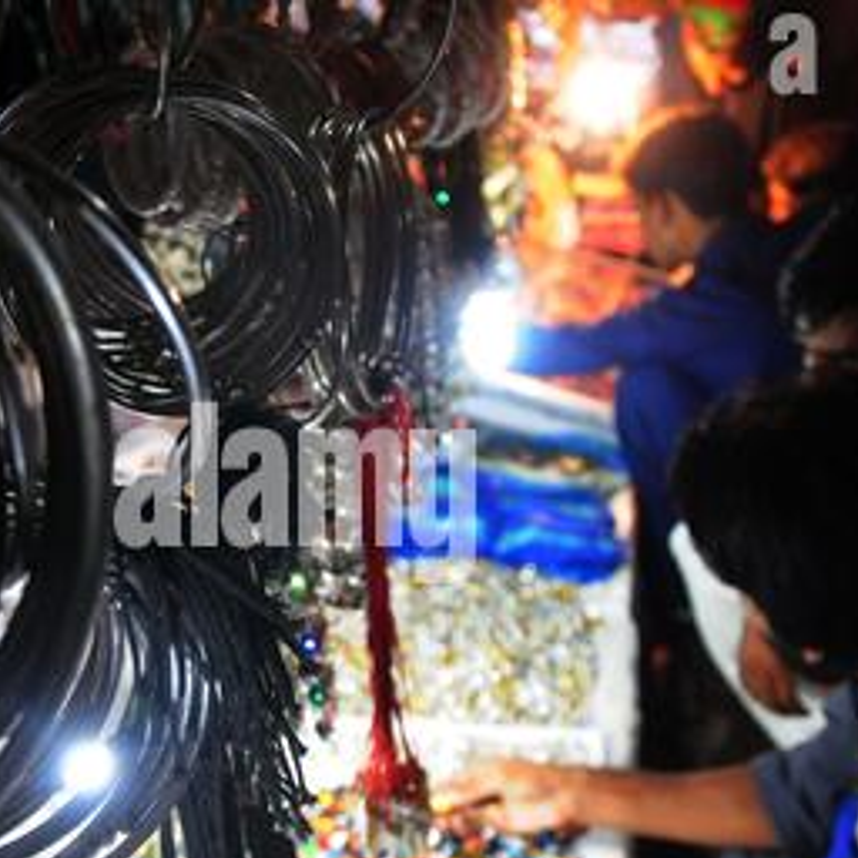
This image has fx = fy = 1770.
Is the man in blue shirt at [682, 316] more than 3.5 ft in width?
Nope.
